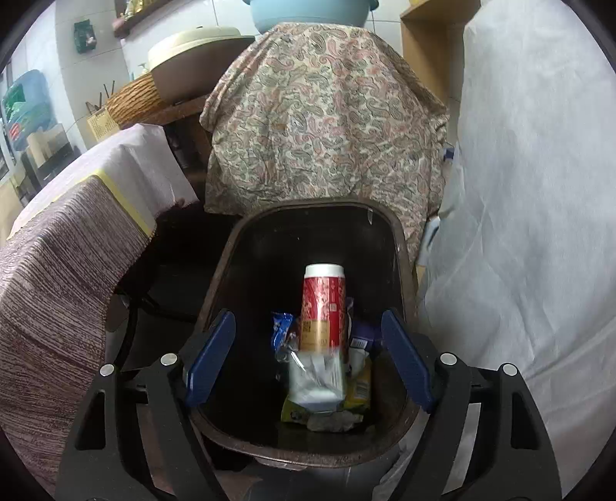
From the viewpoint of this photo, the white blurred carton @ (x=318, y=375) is 29.6 cm away.
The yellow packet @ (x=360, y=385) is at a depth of 32.3 cm.
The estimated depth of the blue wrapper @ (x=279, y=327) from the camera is 36.3 cm.
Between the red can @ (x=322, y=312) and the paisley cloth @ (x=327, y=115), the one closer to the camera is the red can.
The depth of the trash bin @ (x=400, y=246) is 23.5 cm.
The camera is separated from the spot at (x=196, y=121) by 48.4 cm.
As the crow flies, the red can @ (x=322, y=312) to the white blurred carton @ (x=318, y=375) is 9.2 cm.
